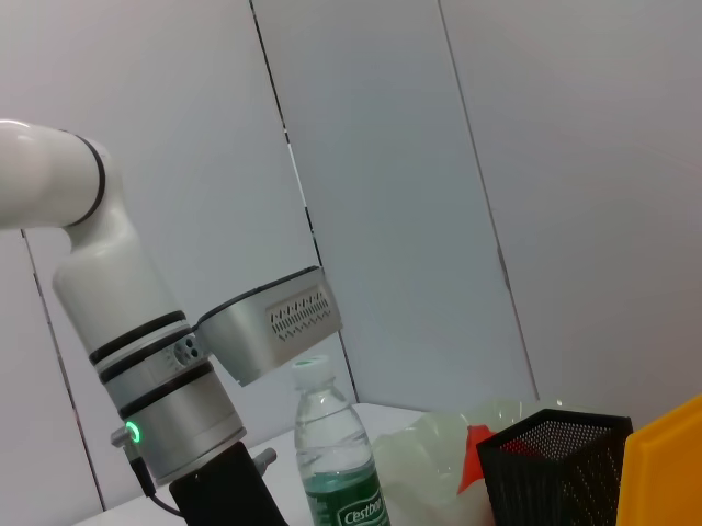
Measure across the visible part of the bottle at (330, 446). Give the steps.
True span ~ 5.6 cm
Edge pixels: (297, 454), (368, 437)
Span in pixels = sqrt((368 - 297)**2 + (454 - 437)**2) = 73 px
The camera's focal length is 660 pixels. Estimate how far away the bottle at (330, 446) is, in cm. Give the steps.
Depth = focal length * true span / span in pixels = 660 * 5.6 / 73 = 50.6 cm
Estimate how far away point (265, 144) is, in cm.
104.2
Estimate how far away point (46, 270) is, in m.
0.87
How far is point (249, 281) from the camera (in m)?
1.01
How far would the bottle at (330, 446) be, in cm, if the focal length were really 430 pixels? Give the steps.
Depth = focal length * true span / span in pixels = 430 * 5.6 / 73 = 33.0 cm
